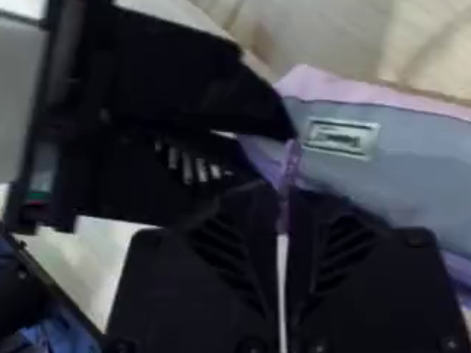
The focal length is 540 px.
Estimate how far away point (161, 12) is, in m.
0.36
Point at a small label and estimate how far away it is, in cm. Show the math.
Pixel: (341, 136)
Edge pixels: (308, 131), (374, 142)
Size in pixels = √((374 - 308)² + (142 - 131)²) = 67 px
Actual size ≈ 3.4 cm
Depth = focal length · actual size / size in pixels = 540 · 3.4 / 67 = 27.4 cm
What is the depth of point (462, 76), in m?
0.29
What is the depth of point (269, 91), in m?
0.24
